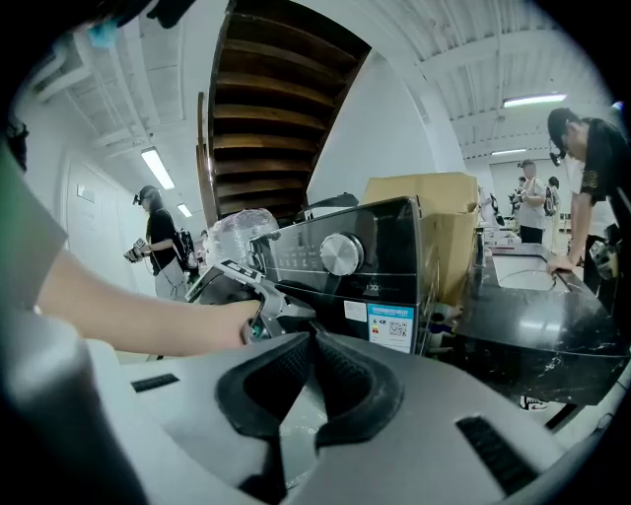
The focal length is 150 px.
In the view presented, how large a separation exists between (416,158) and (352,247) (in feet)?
4.33

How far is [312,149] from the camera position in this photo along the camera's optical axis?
1.51 meters

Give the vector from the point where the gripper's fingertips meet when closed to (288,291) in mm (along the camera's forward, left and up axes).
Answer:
(247, 60, -28)

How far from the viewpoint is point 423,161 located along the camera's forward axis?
901mm

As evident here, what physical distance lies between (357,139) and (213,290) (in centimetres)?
166.8

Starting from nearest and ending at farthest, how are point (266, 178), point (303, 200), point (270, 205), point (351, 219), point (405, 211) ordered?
point (405, 211), point (351, 219), point (266, 178), point (270, 205), point (303, 200)

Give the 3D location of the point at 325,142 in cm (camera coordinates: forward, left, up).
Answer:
(145.8, -11.4, 133.3)

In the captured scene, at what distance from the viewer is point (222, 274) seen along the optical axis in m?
0.17

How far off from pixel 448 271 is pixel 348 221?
2.024 feet

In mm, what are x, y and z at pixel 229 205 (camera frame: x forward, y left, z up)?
(1594, 1048, 636)

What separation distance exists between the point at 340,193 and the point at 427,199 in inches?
46.94

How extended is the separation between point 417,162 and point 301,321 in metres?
1.40

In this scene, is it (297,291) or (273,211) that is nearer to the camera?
(297,291)

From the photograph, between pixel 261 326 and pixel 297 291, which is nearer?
pixel 261 326

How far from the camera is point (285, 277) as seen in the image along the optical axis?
13.65 inches

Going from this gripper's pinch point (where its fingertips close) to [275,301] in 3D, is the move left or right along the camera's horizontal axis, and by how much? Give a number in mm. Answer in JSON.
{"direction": "left", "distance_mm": 44}

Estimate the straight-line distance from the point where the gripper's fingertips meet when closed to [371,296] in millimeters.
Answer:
129

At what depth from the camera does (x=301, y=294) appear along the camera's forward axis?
1.035 feet

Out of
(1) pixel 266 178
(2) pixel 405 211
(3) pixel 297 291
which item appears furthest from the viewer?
(1) pixel 266 178

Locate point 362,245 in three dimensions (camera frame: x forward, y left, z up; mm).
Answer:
(194, -62, 18)

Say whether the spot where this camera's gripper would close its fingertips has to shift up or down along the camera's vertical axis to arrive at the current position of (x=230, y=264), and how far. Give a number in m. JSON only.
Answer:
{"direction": "up", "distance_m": 0.044}

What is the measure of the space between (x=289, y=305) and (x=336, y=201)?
116.7 cm

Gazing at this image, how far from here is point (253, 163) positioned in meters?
1.34

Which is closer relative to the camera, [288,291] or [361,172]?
[288,291]

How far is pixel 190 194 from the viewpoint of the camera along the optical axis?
266.5 cm

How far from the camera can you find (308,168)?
5.663ft

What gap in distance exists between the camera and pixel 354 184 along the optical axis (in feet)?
4.72
